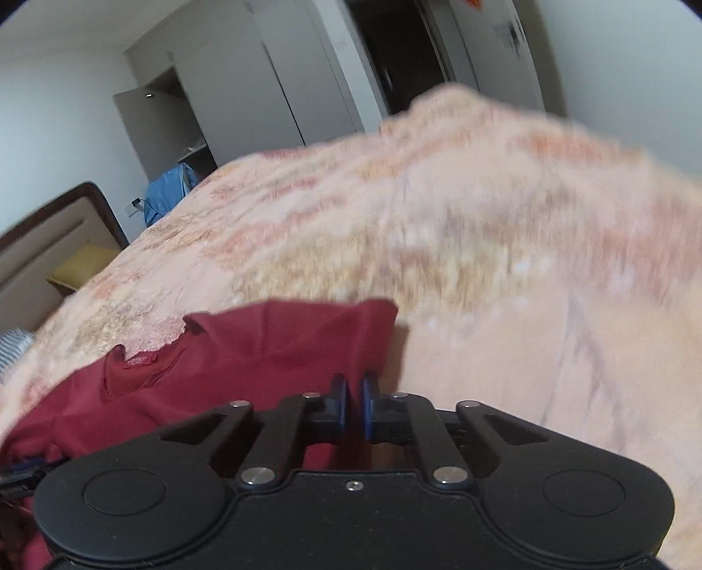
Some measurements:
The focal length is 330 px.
Estimate the distance from the camera to point (323, 58). Use metres.

1.98

Which is at less depth: point (205, 140) or point (426, 462)?

point (426, 462)

Find the distance between point (316, 104) and the camera. Use metres.

2.21

Of point (143, 81) and point (564, 99), which has the smaller depth?

point (564, 99)

Report the point-to-point distance between point (323, 58) and point (205, 140). Use metres.

1.22

Would point (230, 212) be more than 0.4 m from the camera in this shot?

yes

Give the 3D distance separating point (316, 104) and point (230, 212). Use metres.

1.92

